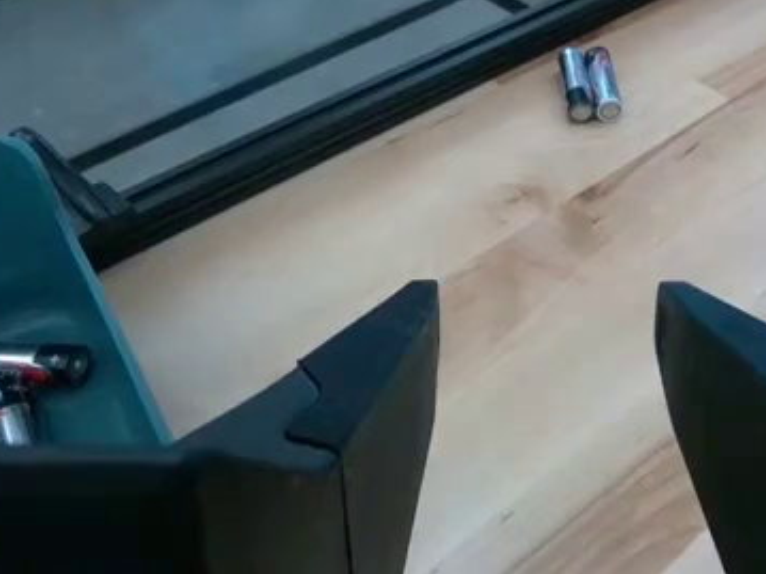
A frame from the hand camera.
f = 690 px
Judged from the camera's view, is the sentence 'the silver battery at <600, 62> is not on the gripper's right' false or true?

False

Which word, left or right, makes 'the silver battery at <600, 62> is not to the ___ of the gripper' false from the camera's view?

Right

